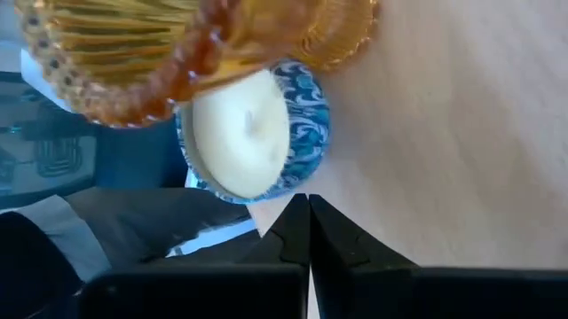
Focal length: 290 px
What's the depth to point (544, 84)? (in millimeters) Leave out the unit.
84
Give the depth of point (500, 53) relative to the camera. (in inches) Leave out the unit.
3.5
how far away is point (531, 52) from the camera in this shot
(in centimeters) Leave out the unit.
8.4
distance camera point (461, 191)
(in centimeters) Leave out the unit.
10.0
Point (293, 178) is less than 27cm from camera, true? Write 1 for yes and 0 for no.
1
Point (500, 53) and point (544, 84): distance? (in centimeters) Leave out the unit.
1.5
